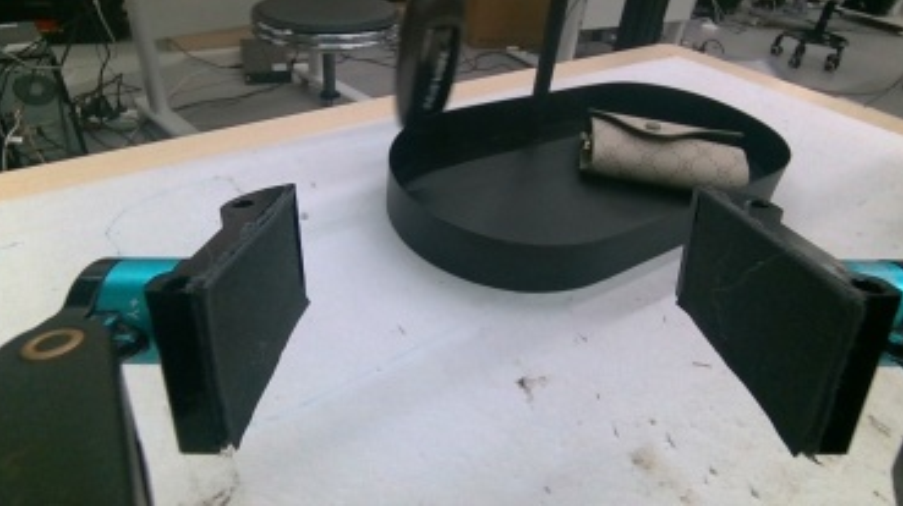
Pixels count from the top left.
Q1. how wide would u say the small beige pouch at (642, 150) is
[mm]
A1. approximately 43 millimeters

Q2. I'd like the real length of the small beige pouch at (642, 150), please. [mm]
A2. approximately 105 millimeters

